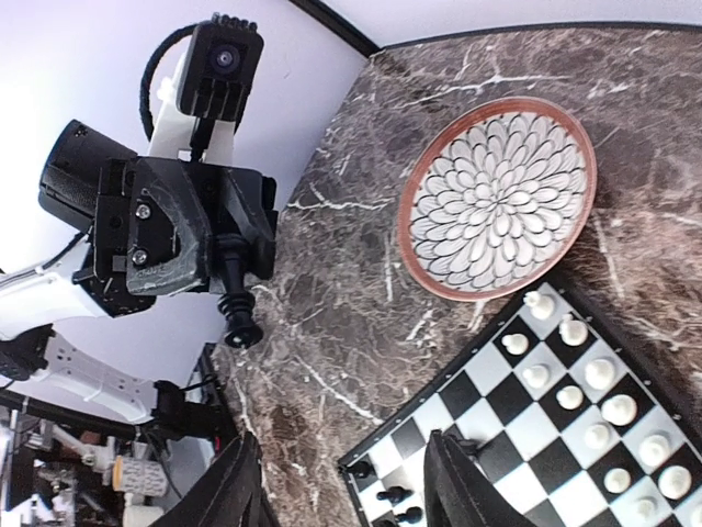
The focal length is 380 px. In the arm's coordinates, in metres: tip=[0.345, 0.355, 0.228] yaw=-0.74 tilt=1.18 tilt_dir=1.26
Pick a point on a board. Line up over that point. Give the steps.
Board: pixel (534, 456)
Where the gripper would land: (547, 445)
Offset right in the picture ~ -0.010 m
Offset up in the picture ~ -0.005 m
Picture right, in the arm's axes = (cos(yaw), sin(yaw)) = (cos(-0.74), sin(-0.74)) = (0.738, -0.674)
Picture up, in the arm's axes = (-sin(yaw), cos(yaw)) = (0.674, 0.738)
Move = offset right * picture right + offset up * picture up = -0.010 * (0.738, -0.674) + (-0.005) * (0.674, 0.738) = (-0.011, 0.003) m
Target = tip + move = (0.345, 0.355) + (-0.011, 0.003) = (0.334, 0.358) m
Distance to move = sqrt((-0.011)**2 + 0.003**2) = 0.011 m
Already lined up (within 0.02 m)? 0.011 < 0.02, so yes
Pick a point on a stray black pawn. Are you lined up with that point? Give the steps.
Stray black pawn: pixel (396, 494)
Where the gripper would land: (547, 445)
Offset right in the picture ~ -0.136 m
Offset up in the picture ~ -0.026 m
Picture right, in the arm's axes = (cos(yaw), sin(yaw)) = (cos(-0.74), sin(-0.74)) = (0.738, -0.674)
Picture up, in the arm's axes = (-sin(yaw), cos(yaw)) = (0.674, 0.738)
Move = offset right * picture right + offset up * picture up = -0.136 * (0.738, -0.674) + (-0.026) * (0.674, 0.738) = (-0.118, 0.072) m
Target = tip + move = (0.345, 0.355) + (-0.118, 0.072) = (0.227, 0.427) m
Distance to move = sqrt((-0.118)**2 + 0.072**2) = 0.138 m
Lined up (within 0.02 m)? 0.138 >= 0.02, so no
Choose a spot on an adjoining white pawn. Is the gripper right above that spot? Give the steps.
Adjoining white pawn: pixel (542, 306)
Where the gripper would land: (547, 445)
Offset right in the picture ~ 0.018 m
Offset up in the picture ~ 0.099 m
Picture right, in the arm's axes = (cos(yaw), sin(yaw)) = (cos(-0.74), sin(-0.74)) = (0.738, -0.674)
Picture up, in the arm's axes = (-sin(yaw), cos(yaw)) = (0.674, 0.738)
Move = offset right * picture right + offset up * picture up = 0.018 * (0.738, -0.674) + 0.099 * (0.674, 0.738) = (0.080, 0.061) m
Target = tip + move = (0.345, 0.355) + (0.080, 0.061) = (0.425, 0.416) m
Distance to move = sqrt(0.080**2 + 0.061**2) = 0.101 m
Lined up (within 0.02 m)? 0.101 >= 0.02, so no
